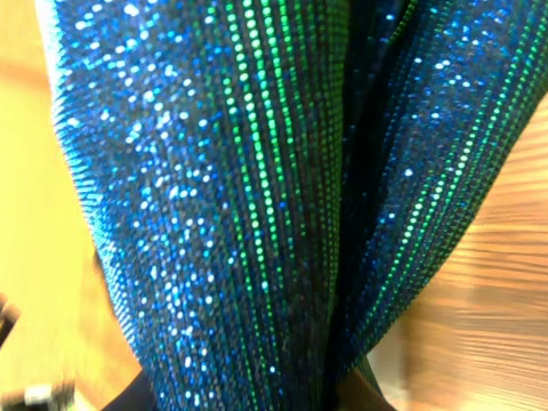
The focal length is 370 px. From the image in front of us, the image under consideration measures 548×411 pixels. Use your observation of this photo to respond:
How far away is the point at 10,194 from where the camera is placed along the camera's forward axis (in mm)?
822

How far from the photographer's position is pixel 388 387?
369mm

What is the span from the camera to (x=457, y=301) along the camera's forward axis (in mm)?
337

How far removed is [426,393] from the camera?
1.132 ft

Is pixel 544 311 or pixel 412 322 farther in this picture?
pixel 412 322

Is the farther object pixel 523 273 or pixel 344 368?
pixel 523 273

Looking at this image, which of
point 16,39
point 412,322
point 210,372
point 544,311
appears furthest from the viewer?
point 16,39

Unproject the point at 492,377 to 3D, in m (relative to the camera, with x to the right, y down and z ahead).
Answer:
(0.179, 0.141, 0.313)

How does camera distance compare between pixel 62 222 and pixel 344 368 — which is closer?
pixel 344 368

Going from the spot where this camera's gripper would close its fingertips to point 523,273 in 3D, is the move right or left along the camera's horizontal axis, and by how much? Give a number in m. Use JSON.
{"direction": "right", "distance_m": 0.205}

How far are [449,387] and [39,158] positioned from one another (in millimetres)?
933

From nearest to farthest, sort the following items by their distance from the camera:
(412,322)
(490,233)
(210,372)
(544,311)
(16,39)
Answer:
(210,372) < (544,311) < (490,233) < (412,322) < (16,39)

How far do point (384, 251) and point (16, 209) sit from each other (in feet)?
3.229

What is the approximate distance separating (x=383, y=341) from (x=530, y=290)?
13.9 cm

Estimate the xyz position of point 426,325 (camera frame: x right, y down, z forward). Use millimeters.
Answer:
(141, 112, 353)

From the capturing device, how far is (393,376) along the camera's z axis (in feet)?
1.206

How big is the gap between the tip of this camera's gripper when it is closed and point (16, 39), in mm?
1000

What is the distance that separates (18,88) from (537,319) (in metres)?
1.019

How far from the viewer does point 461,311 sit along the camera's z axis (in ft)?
1.097

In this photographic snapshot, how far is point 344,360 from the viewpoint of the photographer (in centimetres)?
6.9

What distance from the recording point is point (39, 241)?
2.825 feet

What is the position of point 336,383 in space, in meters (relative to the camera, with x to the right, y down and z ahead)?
(0.010, 0.029, 0.062)

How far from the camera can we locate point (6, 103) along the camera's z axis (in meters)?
0.807

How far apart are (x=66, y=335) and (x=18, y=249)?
24.7 centimetres

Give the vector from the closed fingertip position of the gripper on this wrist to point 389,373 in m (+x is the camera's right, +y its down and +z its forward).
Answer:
(0.119, 0.130, 0.274)

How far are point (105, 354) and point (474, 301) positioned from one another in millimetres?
787

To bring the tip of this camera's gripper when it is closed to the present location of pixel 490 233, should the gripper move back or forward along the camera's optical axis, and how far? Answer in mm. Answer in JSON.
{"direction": "forward", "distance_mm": 232}
